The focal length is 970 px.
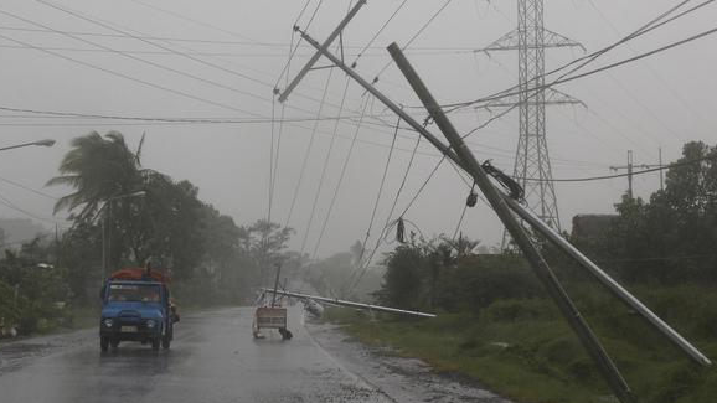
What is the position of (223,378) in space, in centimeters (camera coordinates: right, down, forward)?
(-267, 352, 1928)

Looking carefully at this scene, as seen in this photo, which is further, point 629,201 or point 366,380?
point 629,201

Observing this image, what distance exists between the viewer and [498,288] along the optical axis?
41111 mm

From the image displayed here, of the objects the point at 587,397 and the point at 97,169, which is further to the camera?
the point at 97,169

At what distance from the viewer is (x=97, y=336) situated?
3772 centimetres

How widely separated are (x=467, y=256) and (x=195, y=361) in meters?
21.7

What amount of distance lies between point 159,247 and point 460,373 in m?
52.1

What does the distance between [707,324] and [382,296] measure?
32.9 m

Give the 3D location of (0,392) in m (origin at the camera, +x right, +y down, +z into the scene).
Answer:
(-5.74, 3.07, 15.59)

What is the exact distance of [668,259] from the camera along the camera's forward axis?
32.6 meters

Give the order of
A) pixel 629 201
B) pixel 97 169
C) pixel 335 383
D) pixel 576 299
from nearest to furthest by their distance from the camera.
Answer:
1. pixel 335 383
2. pixel 576 299
3. pixel 629 201
4. pixel 97 169

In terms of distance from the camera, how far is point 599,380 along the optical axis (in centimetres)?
2122

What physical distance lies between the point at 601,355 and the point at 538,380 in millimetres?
3677

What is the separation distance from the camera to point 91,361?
23157 millimetres

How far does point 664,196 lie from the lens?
111 feet

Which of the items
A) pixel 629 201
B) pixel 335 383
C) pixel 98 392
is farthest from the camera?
pixel 629 201

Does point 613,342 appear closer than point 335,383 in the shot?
No

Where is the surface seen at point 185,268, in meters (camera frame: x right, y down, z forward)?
(-13.46, 5.21, 75.57)

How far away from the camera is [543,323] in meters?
29.6

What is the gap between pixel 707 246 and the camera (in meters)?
31.5

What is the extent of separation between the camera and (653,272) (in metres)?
33.4

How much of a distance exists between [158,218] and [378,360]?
46482 mm

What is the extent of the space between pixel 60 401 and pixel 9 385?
2943 mm
